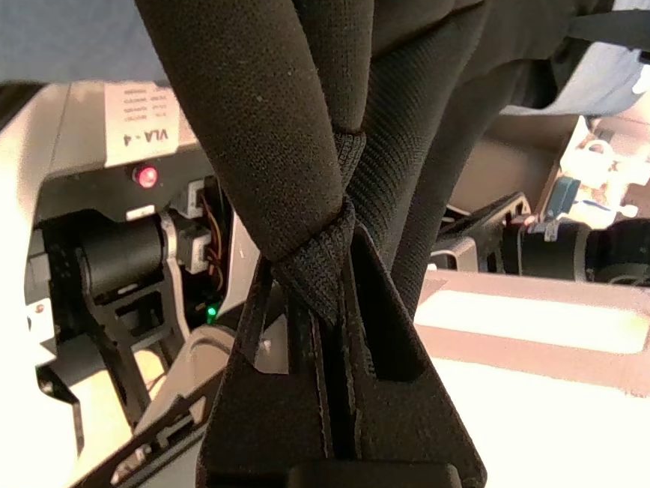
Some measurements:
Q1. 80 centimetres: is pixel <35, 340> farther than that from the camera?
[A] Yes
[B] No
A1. [B]

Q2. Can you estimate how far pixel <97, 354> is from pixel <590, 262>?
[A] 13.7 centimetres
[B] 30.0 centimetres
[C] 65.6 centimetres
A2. [C]

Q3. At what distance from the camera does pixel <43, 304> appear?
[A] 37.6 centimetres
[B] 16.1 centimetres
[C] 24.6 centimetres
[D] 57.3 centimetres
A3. [D]

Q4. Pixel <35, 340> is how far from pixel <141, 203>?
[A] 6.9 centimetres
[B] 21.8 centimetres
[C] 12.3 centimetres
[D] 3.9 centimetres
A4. [B]

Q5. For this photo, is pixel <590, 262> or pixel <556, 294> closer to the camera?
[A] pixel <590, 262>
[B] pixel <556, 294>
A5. [B]

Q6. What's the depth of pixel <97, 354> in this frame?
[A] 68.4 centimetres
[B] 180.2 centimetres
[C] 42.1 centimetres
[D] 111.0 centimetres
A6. [A]

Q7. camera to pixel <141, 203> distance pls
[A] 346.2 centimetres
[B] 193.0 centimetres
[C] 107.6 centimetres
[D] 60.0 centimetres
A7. [D]

